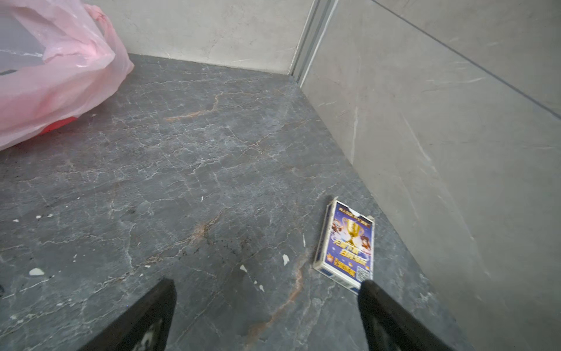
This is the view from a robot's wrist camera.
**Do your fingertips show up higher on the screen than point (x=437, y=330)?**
Yes.

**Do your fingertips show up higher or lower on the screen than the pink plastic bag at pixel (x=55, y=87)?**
Lower.

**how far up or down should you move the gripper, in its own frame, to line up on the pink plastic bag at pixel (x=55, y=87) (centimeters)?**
7.6cm up.

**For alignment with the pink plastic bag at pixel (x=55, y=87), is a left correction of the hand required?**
Yes

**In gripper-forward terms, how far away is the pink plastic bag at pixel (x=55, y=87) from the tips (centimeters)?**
About 12.6cm.

